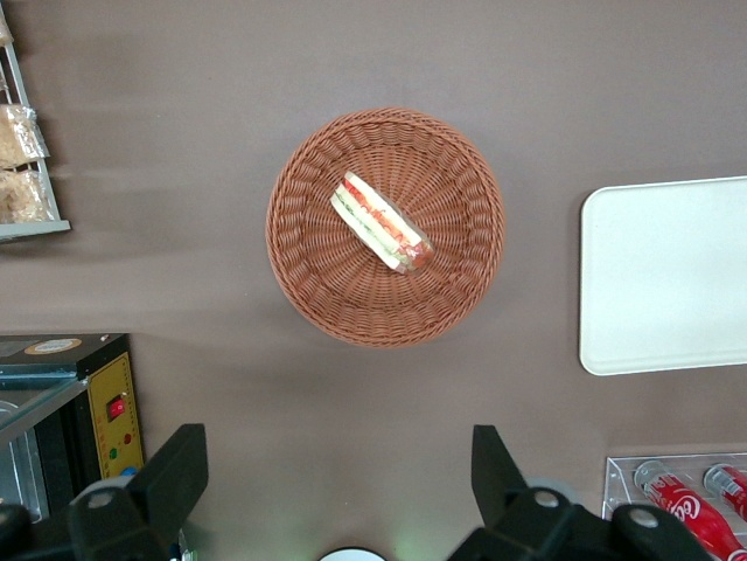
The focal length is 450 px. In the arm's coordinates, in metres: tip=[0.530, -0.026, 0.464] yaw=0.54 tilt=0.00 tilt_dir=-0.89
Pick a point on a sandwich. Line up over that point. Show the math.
Sandwich: pixel (379, 222)
Spot straight below the gripper: (365, 268)
Gap right in the image ≈ 0.018 m
Gap up in the image ≈ 0.064 m
Image right, in the arm's axes = (cos(yaw), sin(yaw)) = (cos(0.54), sin(0.54)) = (0.858, 0.514)
Image up, in the arm's axes = (-sin(yaw), cos(yaw)) = (-0.514, 0.858)
Move = gap right × image right + gap up × image up = 0.018 × (0.858, 0.514) + 0.064 × (-0.514, 0.858) = (-0.017, 0.064) m
New position = tip + move = (0.530, -0.026) + (-0.017, 0.064) = (0.513, 0.038) m
Distance to move = √((-0.017)² + 0.064²) = 0.066 m
Lined up before the move (within 0.02 m)? 0.066 ≥ 0.02, so no
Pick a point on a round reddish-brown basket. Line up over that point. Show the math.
Round reddish-brown basket: pixel (304, 269)
Spot straight below the gripper: (365, 268)
Gap right in the image ≈ -0.081 m
Gap up in the image ≈ 0.002 m
Image right, in the arm's axes = (cos(yaw), sin(yaw)) = (cos(0.54), sin(0.54)) = (0.858, 0.514)
Image up, in the arm's axes = (-sin(yaw), cos(yaw)) = (-0.514, 0.858)
Move = gap right × image right + gap up × image up = -0.081 × (0.858, 0.514) + 0.002 × (-0.514, 0.858) = (-0.071, -0.040) m
New position = tip + move = (0.530, -0.026) + (-0.071, -0.040) = (0.459, -0.066) m
Distance to move = √((-0.071)² + (-0.040)²) = 0.081 m
Lined up before the move (within 0.02 m)? 0.081 ≥ 0.02, so no
